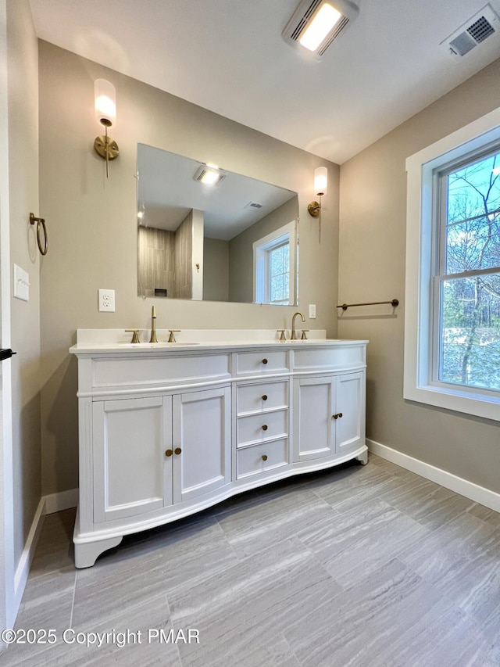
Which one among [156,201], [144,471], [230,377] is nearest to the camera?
[144,471]

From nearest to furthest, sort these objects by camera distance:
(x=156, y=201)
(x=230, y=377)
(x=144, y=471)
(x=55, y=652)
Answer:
1. (x=55, y=652)
2. (x=144, y=471)
3. (x=230, y=377)
4. (x=156, y=201)

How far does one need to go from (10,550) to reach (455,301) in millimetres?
2545

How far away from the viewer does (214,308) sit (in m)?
1.94

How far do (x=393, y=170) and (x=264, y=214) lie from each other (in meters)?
1.03

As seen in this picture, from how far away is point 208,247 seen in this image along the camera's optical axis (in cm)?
193

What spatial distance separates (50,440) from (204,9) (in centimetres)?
235

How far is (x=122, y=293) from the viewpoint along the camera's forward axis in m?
1.65

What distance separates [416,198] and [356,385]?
1391 millimetres

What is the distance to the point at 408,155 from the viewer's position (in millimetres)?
1973

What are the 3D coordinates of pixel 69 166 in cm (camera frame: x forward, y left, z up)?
(151, 101, 93)

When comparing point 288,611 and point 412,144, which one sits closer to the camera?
point 288,611

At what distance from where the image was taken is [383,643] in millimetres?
877

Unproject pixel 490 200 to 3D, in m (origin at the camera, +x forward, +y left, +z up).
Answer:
(1.67, -1.47, 0.81)

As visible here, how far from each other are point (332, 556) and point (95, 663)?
922mm

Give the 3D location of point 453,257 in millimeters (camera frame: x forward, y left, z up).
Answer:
(1854, -1386, 516)

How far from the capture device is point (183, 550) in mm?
1249

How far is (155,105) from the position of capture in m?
1.73

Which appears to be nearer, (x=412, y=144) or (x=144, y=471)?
(x=144, y=471)

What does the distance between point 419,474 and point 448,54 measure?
2554mm

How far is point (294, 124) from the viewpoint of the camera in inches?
79.7

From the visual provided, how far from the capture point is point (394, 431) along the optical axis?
6.86ft
